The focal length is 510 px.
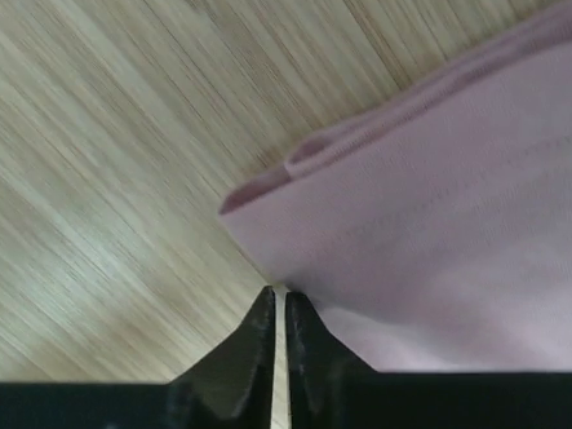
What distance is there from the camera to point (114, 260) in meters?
0.159

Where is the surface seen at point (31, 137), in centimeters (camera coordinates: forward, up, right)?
(14.2, 2.1, -7.0)

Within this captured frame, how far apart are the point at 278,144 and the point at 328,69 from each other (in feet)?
0.074

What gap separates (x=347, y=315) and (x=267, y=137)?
0.059 m

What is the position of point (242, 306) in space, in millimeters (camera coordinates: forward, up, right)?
(159, -29, -14)

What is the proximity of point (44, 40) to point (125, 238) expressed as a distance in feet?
0.189

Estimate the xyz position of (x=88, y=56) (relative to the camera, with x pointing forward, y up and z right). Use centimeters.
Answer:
(12.7, 3.9, -4.8)

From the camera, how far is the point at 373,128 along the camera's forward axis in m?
0.120

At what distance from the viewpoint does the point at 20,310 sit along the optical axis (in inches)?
7.08

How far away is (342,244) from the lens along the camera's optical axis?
138 millimetres

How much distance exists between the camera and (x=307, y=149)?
0.416 feet

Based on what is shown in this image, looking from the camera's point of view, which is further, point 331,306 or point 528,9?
point 331,306

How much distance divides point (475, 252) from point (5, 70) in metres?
0.131

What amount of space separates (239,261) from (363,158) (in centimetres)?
5.0

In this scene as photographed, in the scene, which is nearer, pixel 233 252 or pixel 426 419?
pixel 426 419

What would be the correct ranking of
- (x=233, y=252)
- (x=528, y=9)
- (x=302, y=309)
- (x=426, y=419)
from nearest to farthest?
1. (x=426, y=419)
2. (x=528, y=9)
3. (x=302, y=309)
4. (x=233, y=252)

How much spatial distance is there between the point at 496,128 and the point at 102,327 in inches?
5.53

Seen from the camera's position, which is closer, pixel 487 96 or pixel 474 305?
pixel 487 96

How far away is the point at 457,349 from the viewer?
0.148 meters

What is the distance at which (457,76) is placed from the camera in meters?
0.111

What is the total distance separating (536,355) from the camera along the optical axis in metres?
0.144

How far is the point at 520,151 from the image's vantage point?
11.6 centimetres

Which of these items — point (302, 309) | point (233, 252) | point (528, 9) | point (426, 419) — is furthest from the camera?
point (233, 252)
